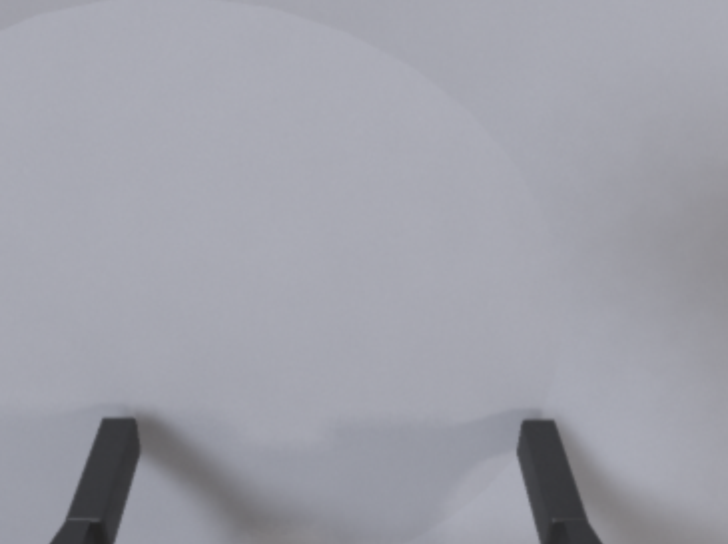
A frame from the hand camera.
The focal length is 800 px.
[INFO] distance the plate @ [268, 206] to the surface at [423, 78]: 3.6 cm.
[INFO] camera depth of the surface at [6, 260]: 15.0 cm.
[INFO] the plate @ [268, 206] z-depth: 14.5 cm.
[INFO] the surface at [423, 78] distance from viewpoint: 13.2 cm.
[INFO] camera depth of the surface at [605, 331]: 15.9 cm.
